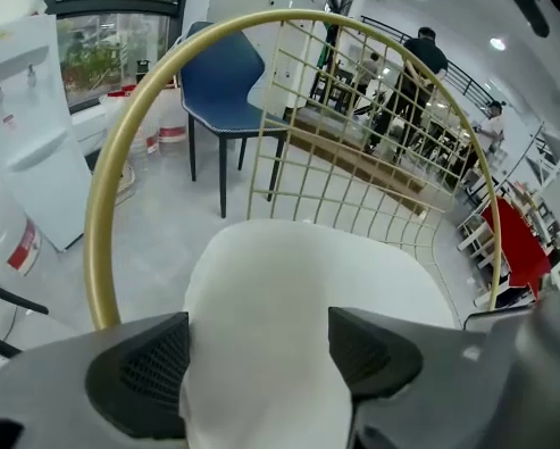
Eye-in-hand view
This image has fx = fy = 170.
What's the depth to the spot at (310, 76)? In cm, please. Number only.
169.9
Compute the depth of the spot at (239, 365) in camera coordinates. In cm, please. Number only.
9.8
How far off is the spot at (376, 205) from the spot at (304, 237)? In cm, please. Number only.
143.6
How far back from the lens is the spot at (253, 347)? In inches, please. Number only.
4.4
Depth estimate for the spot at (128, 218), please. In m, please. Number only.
0.626
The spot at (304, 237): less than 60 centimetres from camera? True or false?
True.
